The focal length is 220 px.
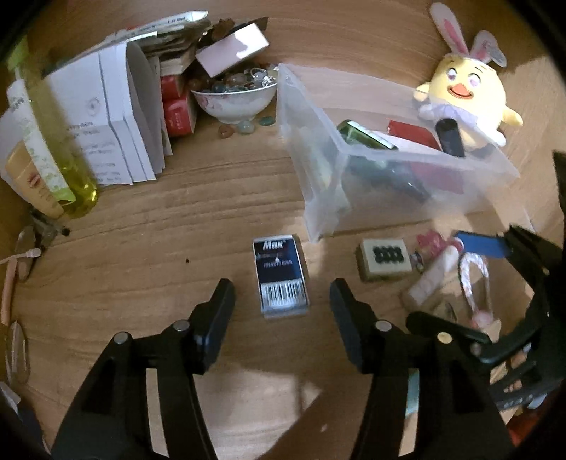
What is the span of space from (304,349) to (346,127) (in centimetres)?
16.6

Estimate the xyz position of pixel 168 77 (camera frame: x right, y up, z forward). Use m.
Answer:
(-0.106, 0.140, 0.145)

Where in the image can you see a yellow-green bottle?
(56,148)

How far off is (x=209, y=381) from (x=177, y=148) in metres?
0.221

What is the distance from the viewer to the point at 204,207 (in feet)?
0.539

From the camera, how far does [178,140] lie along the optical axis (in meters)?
0.218

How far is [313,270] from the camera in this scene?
0.140 metres

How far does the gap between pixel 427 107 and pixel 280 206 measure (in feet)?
0.879

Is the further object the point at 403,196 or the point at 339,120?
the point at 339,120

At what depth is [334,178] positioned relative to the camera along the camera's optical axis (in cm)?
10.2

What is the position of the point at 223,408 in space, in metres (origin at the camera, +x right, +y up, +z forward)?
(-0.033, -0.099, 0.087)

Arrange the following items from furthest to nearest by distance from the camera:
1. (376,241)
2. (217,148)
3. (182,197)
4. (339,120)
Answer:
(339,120) → (217,148) → (182,197) → (376,241)

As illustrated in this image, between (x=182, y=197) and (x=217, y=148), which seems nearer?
(x=182, y=197)

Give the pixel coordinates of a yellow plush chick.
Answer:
(463, 102)

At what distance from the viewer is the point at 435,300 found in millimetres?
128

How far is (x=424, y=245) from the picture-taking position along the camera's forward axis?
6.09 inches

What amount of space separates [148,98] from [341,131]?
0.168 metres

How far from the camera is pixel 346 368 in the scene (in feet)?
0.340

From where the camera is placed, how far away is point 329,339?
0.375 ft
